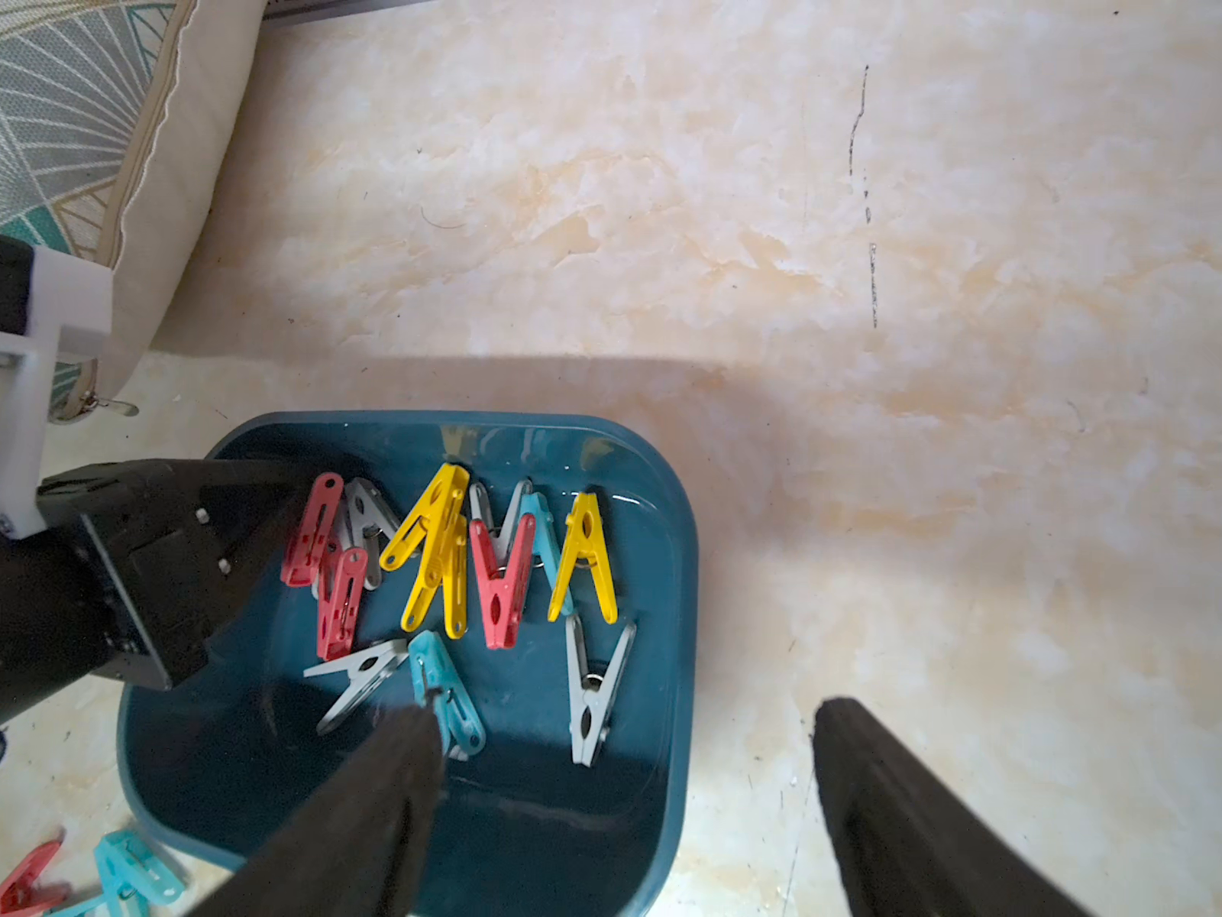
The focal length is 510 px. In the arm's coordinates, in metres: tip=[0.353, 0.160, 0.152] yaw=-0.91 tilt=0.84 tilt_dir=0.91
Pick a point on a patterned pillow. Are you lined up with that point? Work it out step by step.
Patterned pillow: pixel (17, 84)
Where the gripper would land if lowered straight down: (681, 706)
Error right in the image ≈ -0.308 m
Error up in the image ≈ 0.255 m
Image right, in the arm's axes = (cos(yaw), sin(yaw)) = (cos(-0.91), sin(-0.91)) = (0.614, -0.790)
Image up, in the arm's axes = (-sin(yaw), cos(yaw)) = (0.790, 0.614)
Move = error right * image right + error up * image up = -0.308 * (0.614, -0.790) + 0.255 * (0.790, 0.614) = (0.012, 0.400) m
Goal = tip + move = (0.353, 0.160) + (0.012, 0.400) = (0.365, 0.560) m
Length of the move = sqrt(0.012^2 + 0.400^2) = 0.400 m
Lined up (within 0.02 m)? 0.400 >= 0.02, so no
